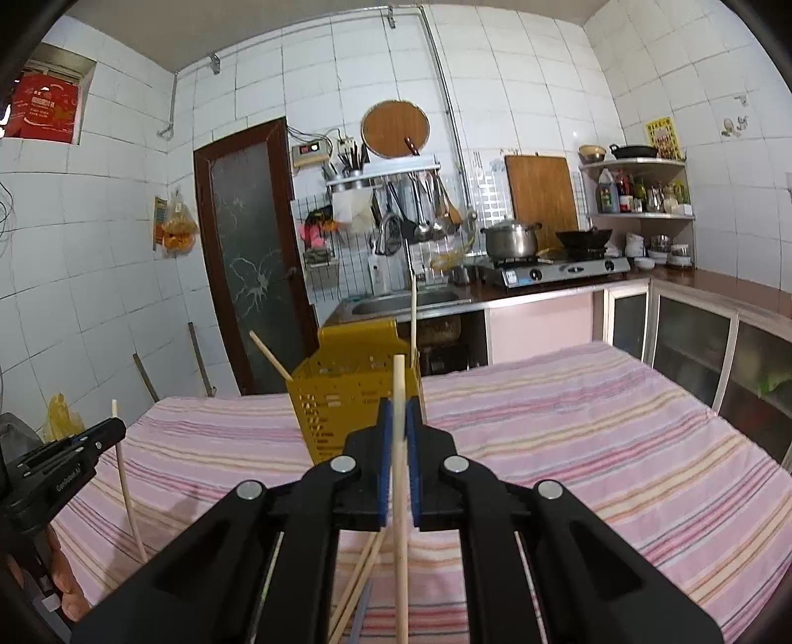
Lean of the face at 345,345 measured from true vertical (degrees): 3
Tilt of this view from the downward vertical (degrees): 74
